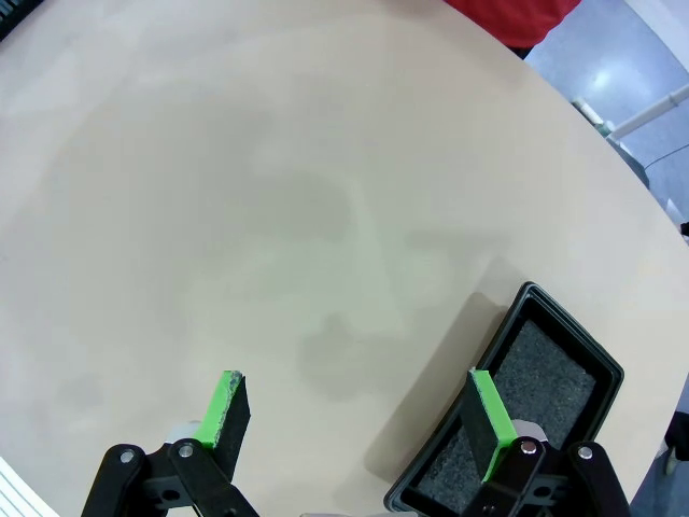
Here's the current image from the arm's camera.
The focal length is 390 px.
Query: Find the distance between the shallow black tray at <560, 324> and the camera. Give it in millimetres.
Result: 266 mm
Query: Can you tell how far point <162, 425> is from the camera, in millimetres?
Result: 235 mm
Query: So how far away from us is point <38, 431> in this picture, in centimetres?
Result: 21.4 cm
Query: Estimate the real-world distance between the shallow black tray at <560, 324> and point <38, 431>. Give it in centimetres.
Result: 41.9 cm
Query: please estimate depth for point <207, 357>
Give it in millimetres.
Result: 248 mm
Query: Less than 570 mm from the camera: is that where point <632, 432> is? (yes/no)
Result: Yes
